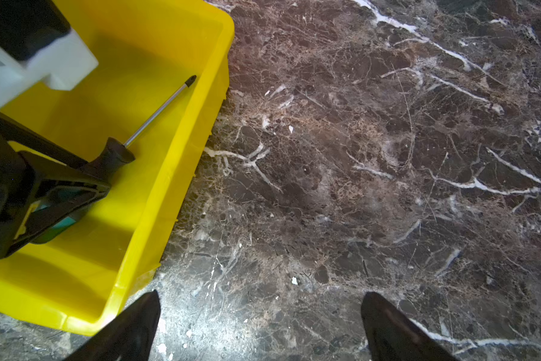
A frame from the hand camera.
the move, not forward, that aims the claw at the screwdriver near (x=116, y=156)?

Left by 13.0cm, up by 2.7cm.

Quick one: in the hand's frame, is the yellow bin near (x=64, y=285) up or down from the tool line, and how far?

Down by 3.9cm.

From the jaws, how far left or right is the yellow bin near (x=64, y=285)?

Left by 14.2cm.

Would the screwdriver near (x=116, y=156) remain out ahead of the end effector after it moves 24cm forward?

No.

